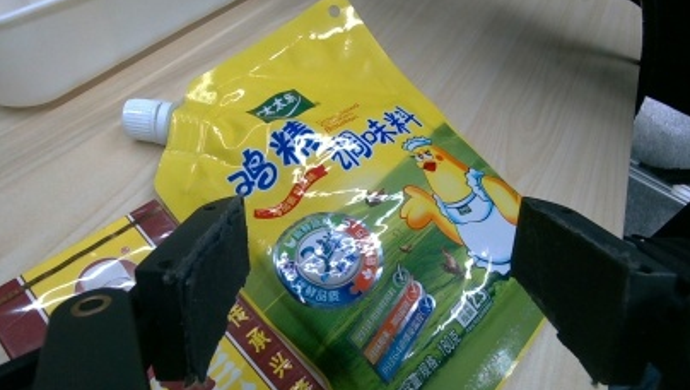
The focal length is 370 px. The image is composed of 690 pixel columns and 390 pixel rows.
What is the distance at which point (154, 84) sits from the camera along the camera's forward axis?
209mm

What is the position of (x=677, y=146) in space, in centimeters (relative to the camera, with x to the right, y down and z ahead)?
(121.6, -17.8, 133.4)

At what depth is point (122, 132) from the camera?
18.7 cm

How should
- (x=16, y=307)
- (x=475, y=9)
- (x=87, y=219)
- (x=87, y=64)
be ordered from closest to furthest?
(x=16, y=307), (x=87, y=219), (x=87, y=64), (x=475, y=9)

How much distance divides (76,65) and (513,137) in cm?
25.1

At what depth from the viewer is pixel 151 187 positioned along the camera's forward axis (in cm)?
17.3

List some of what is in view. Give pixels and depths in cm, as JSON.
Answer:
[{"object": "box", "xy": [96, 265], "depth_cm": 12.6}, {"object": "pouch", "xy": [345, 202], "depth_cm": 16.4}]

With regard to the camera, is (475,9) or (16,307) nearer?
(16,307)

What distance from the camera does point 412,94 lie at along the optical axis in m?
0.22

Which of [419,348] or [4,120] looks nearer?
[419,348]

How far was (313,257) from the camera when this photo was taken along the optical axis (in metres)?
0.15

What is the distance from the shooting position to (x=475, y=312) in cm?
14.4

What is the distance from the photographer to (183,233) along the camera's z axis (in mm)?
81

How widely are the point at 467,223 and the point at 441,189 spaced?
20 millimetres

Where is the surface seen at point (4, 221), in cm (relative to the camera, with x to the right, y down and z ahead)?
(-13.9, 1.1, 15.2)

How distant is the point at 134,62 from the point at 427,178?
0.594 ft

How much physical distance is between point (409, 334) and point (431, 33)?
0.793 feet

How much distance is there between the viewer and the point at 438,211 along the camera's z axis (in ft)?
0.54
